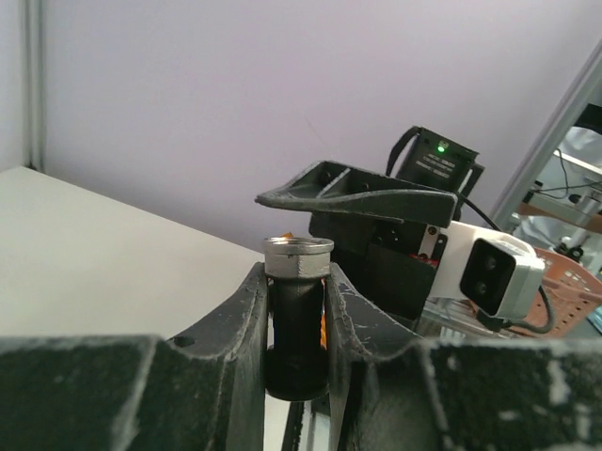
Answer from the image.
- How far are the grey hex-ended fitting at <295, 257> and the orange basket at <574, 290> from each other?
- The real-world distance between the grey hex-ended fitting at <295, 257> and the orange basket at <574, 290> is approximately 912 mm.
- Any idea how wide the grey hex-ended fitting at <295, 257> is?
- Measured across, the grey hex-ended fitting at <295, 257> comes to 15 mm.
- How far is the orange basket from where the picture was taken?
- The estimated depth of the orange basket from the camera is 799 mm.
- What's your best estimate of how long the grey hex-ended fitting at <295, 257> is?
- The estimated length of the grey hex-ended fitting at <295, 257> is 23 mm.
